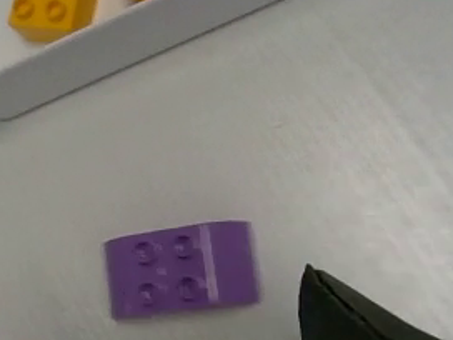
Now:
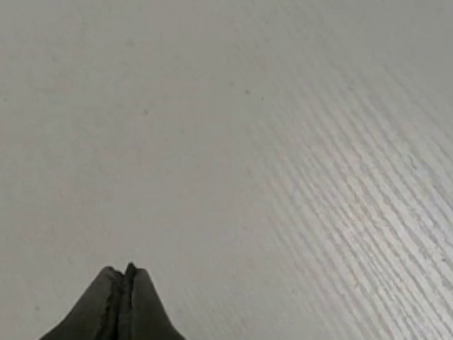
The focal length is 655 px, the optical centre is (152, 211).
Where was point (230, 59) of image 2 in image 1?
[365, 276]
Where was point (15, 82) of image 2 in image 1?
[78, 286]
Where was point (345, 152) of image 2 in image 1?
out of view
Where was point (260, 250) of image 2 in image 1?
out of view
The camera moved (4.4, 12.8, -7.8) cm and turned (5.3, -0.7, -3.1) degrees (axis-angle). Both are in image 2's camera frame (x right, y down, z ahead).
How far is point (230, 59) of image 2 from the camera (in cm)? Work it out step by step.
Same point in image 1: (365, 276)
Lens distortion: small
With the camera's turn undone = (365, 276) rotated by (-5.3, 0.7, 3.1) degrees = (371, 350)
Shift in y = 350 - 59 = 291 px
Pixels from centre = 350 - 211 = 139 px
Depth = (focal length * move down - pixels from centre * move ahead) / shift = (655 * 12.8 - 139 * (-7.8)) / 291 = (8384 - (-1084.2)) / 291 = 9468.2 / 291 = 32.5 cm
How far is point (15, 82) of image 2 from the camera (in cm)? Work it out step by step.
Same point in image 1: (78, 286)
Lens distortion: small
With the camera's turn undone = (78, 286) rotated by (-5.3, 0.7, 3.1) degrees = (79, 344)
Shift in y = 344 - 82 = 262 px
Pixels from centre = 344 - 211 = 133 px
Depth = (focal length * move down - pixels from centre * move ahead) / shift = (655 * 12.8 - 133 * (-7.8)) / 262 = (8384 - (-1037.4)) / 262 = 9421.4 / 262 = 36.0 cm
